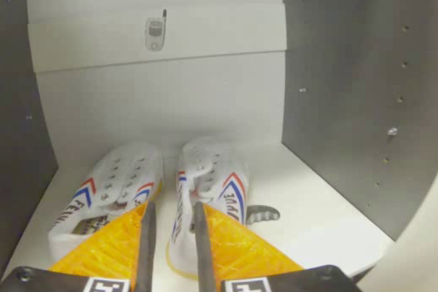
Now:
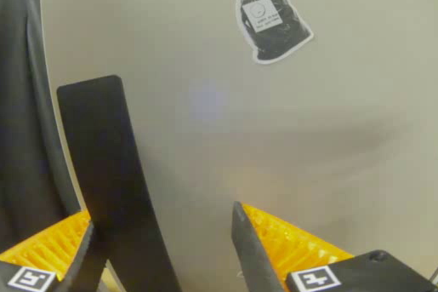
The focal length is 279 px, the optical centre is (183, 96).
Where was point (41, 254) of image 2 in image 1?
on the gripper
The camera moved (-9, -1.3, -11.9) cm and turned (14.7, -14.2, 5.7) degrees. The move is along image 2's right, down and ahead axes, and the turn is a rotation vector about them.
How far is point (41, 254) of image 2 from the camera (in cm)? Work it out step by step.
In image 1: it moves with the camera, so can't triangulate
Depth by eye ≈ 8.2 cm
